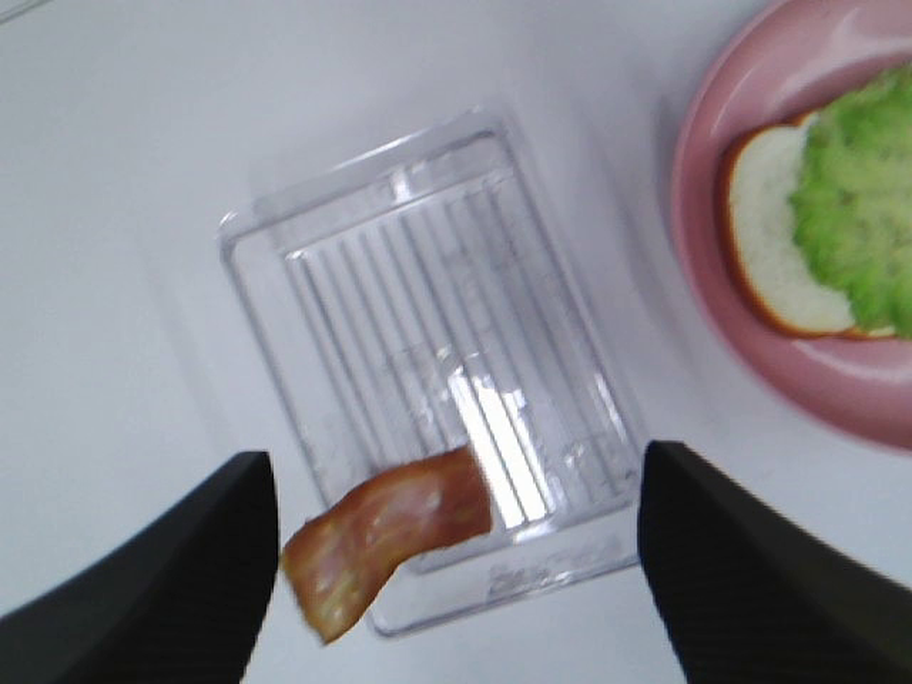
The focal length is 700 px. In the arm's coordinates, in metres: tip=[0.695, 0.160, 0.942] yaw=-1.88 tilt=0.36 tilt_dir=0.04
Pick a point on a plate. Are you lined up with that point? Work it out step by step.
Plate: at (808, 50)
Going straight down, the gripper lands at: (501, 366)
Error right in the picture ~ 0.129 m
Error up in the picture ~ 0.141 m
Picture right, in the arm's axes = (cos(yaw), sin(yaw)) = (cos(-1.88), sin(-1.88)) = (-0.304, -0.953)
Picture up, in the arm's axes = (-sin(yaw), cos(yaw)) = (0.953, -0.304)
Move = error right * picture right + error up * picture up = 0.129 * (-0.304, -0.953) + 0.141 * (0.953, -0.304) = (0.095, -0.166) m
Goal = tip + move = (0.695, 0.160) + (0.095, -0.166) = (0.790, -0.006) m
Distance to move = sqrt(0.095**2 + (-0.166)**2) = 0.191 m
Lined up (within 0.02 m)? 0.191 >= 0.02, so no
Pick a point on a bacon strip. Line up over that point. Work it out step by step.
Bacon strip: at (429, 505)
Going straight down, the gripper lands at: (501, 366)
Error right in the picture ~ -0.033 m
Error up in the picture ~ -0.066 m
Picture right, in the arm's axes = (cos(yaw), sin(yaw)) = (cos(-1.88), sin(-1.88)) = (-0.304, -0.953)
Picture up, in the arm's axes = (-sin(yaw), cos(yaw)) = (0.953, -0.304)
Move = error right * picture right + error up * picture up = -0.033 * (-0.304, -0.953) + (-0.066) * (0.953, -0.304) = (-0.053, 0.052) m
Goal = tip + move = (0.695, 0.160) + (-0.053, 0.052) = (0.642, 0.212) m
Distance to move = sqrt((-0.053)**2 + 0.052**2) = 0.074 m
Lined up already (within 0.02 m)? 0.074 >= 0.02, so no
